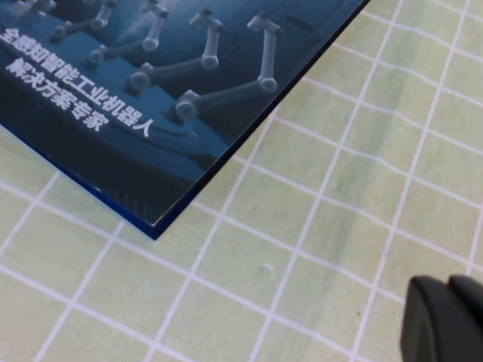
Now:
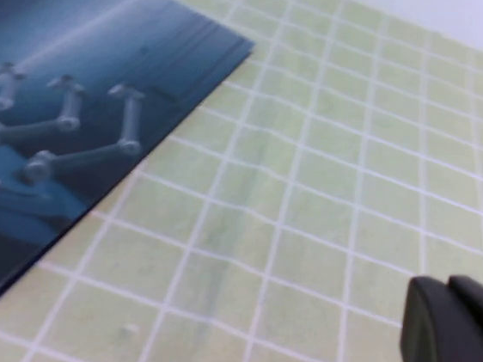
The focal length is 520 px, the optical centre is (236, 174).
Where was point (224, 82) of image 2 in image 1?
[361, 13]
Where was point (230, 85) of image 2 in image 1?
[367, 16]
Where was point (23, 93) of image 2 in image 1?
[169, 30]
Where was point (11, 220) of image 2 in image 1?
[165, 162]
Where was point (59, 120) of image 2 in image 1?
[202, 59]
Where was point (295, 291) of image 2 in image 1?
[420, 245]
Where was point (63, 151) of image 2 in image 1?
[207, 90]
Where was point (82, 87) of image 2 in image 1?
[220, 22]
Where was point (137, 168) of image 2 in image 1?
[273, 112]
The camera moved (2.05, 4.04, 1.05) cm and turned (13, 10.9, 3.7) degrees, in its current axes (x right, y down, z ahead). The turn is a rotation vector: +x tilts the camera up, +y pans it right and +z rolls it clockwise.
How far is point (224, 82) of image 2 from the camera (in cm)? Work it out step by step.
Match in image 1: (361, 13)
Lens distortion: small
With the camera's turn undone = (361, 13) rotated by (-13, -10.9, -3.7) degrees = (250, 134)
Shift in y = 134 - 82 = 52 px
Pixels from centre = 134 - 174 = -40 px
Depth = (focal length * move down - pixels from centre * move ahead) / shift = (520 * 4.04 - (-40) * 1.05) / 52 = (2100.8 - (-42)) / 52 = 2142.8 / 52 = 41.2 cm
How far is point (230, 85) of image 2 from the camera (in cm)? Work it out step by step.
Match in image 1: (367, 16)
Lens distortion: small
With the camera's turn undone = (367, 16) rotated by (-13, -10.9, -3.7) degrees = (256, 137)
Shift in y = 137 - 85 = 52 px
Pixels from centre = 137 - 174 = -37 px
Depth = (focal length * move down - pixels from centre * move ahead) / shift = (520 * 4.04 - (-37) * 1.05) / 52 = (2100.8 - (-38.85)) / 52 = 2139.65 / 52 = 41.1 cm
